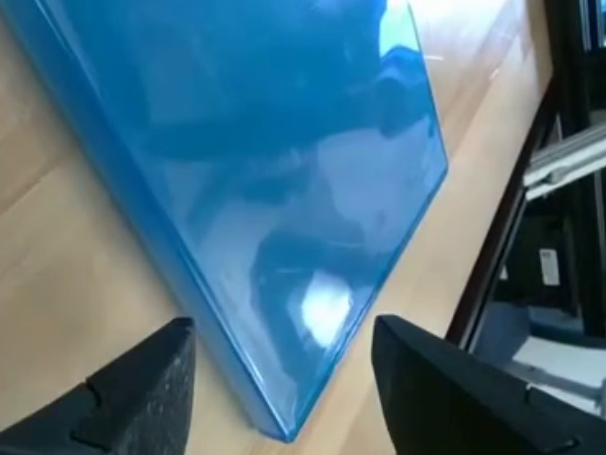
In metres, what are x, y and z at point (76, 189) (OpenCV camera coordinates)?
(-0.046, -0.008, 0.102)

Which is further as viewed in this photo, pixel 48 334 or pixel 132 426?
pixel 48 334

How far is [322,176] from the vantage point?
174 millimetres

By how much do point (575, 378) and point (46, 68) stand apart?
63.20 inches

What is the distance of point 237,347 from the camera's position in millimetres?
141

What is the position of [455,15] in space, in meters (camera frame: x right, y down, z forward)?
(0.071, -0.101, 0.270)

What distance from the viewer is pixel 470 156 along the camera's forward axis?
292 mm

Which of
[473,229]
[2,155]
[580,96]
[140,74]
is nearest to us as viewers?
[2,155]

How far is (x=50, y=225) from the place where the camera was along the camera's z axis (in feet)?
0.321

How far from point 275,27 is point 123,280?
0.087 metres

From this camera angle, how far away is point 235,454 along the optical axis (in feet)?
0.482

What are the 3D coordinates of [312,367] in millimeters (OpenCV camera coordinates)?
(3, 44, 170)

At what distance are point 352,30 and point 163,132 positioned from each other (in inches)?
3.78

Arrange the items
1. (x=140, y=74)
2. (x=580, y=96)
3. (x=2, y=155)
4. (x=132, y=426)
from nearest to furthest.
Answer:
(x=132, y=426) < (x=2, y=155) < (x=140, y=74) < (x=580, y=96)

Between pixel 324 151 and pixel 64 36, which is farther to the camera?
pixel 324 151

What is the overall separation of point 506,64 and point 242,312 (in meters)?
0.263

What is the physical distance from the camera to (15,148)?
0.300 ft

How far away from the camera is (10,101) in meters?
0.090

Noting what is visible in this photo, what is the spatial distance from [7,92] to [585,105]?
0.429 meters

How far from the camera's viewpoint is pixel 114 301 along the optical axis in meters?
0.110

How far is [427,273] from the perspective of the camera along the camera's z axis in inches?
9.96

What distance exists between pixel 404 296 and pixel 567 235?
0.330 meters
